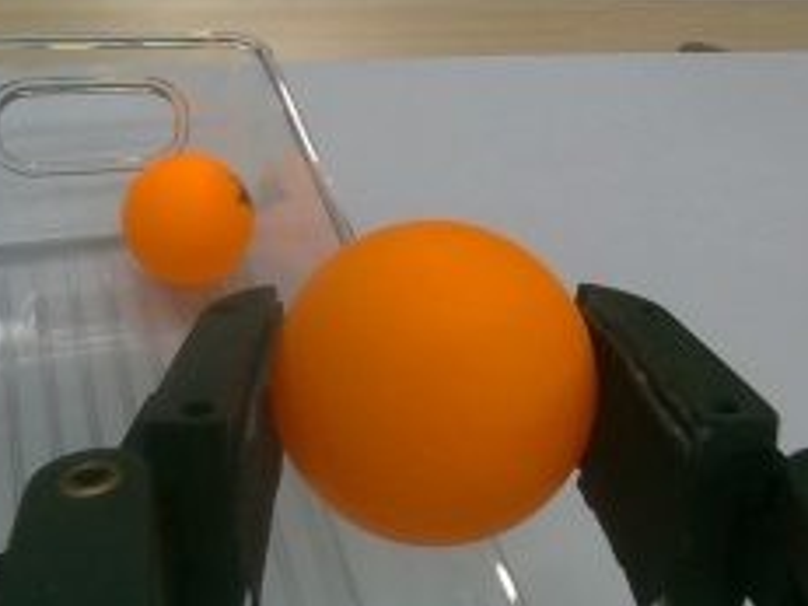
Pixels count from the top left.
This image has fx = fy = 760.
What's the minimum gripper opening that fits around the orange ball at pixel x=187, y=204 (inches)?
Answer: 1.5 in
